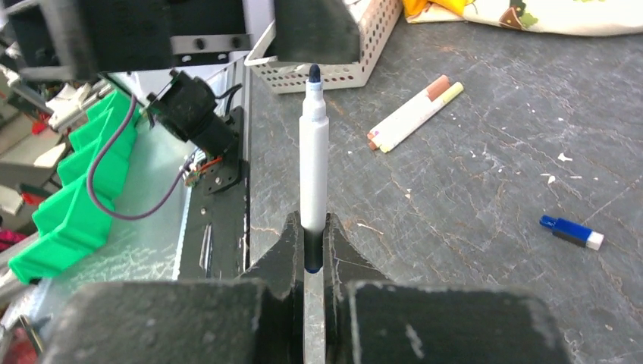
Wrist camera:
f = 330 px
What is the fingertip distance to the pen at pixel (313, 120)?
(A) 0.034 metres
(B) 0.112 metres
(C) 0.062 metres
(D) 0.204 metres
C
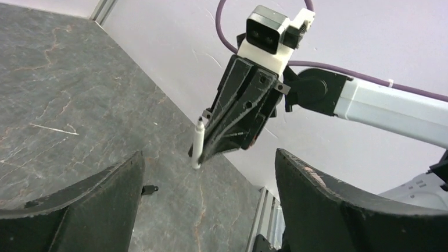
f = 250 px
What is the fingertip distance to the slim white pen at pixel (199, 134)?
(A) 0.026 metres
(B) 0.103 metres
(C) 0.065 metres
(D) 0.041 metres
B
